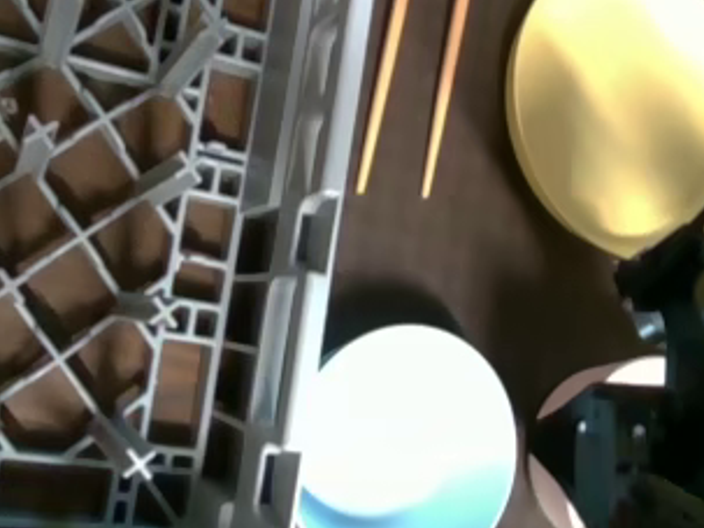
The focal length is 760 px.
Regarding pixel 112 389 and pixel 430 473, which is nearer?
pixel 112 389

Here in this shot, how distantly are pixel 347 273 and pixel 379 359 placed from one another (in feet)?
0.157

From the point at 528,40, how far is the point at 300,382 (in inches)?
10.54

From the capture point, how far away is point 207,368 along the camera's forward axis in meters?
0.344

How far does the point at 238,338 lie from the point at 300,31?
143 mm

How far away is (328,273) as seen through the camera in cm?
28.1

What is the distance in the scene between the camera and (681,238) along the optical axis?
1.113 ft

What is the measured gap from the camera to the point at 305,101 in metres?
0.316

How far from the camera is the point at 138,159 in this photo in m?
0.341

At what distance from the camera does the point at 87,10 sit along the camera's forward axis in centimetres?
32.9

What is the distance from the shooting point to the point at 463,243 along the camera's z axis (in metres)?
0.425

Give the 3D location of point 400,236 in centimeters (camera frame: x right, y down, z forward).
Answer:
(2.5, -1.5, 40.8)

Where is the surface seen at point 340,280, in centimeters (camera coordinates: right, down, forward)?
(-0.7, 0.8, 39.2)

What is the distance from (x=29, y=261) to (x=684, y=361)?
10.76 inches

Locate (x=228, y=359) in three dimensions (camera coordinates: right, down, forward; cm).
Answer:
(-5.8, 4.4, 35.1)

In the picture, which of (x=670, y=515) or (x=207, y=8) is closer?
(x=670, y=515)

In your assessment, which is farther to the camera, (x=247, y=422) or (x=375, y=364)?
(x=375, y=364)

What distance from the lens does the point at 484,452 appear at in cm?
38.8

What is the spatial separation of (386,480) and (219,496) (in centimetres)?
10.9

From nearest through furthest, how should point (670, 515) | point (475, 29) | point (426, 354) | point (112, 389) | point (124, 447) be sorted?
point (670, 515) < point (124, 447) < point (112, 389) < point (426, 354) < point (475, 29)

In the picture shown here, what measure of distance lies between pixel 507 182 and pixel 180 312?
0.674 feet

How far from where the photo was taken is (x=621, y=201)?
1.556ft

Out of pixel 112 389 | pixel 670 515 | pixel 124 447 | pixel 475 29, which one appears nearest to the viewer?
pixel 670 515
